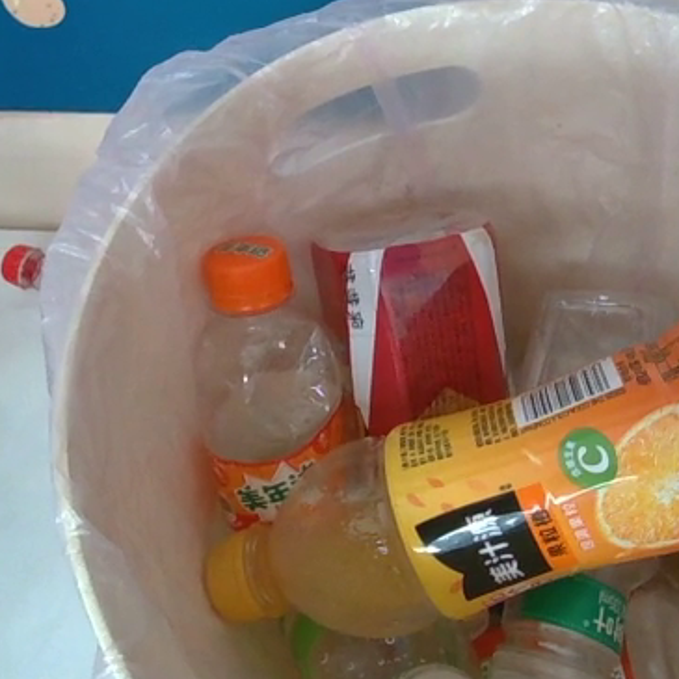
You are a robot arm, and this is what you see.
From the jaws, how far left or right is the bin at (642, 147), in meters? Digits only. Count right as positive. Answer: +0.120
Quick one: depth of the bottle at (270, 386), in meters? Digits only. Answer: 0.263
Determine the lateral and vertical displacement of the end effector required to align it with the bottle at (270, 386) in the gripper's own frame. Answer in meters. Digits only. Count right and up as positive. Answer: [-0.023, -0.089]
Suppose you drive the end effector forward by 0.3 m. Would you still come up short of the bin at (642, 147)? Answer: no
